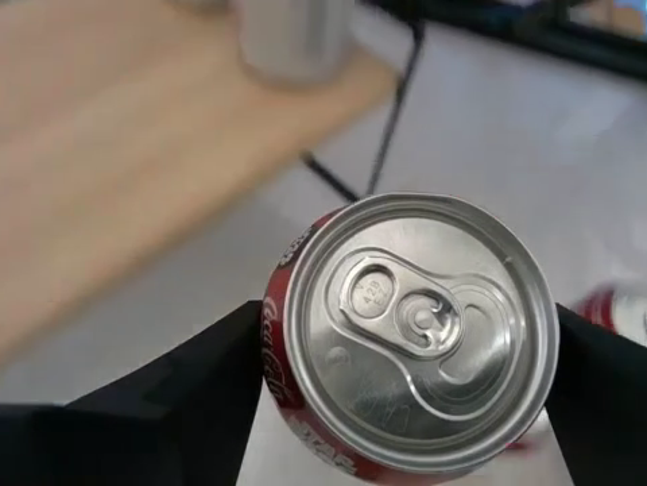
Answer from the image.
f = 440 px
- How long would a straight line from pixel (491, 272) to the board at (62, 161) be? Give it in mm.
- Roughly 204 millimeters.
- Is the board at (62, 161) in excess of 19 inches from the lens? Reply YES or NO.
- NO.
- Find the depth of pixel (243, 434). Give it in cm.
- Roughly 9 centimeters.
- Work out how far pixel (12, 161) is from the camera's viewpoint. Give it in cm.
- Roughly 21 centimeters.
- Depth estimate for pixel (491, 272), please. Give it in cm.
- Roughly 9 centimeters.
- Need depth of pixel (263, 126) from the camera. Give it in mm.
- Roughly 236 millimeters.
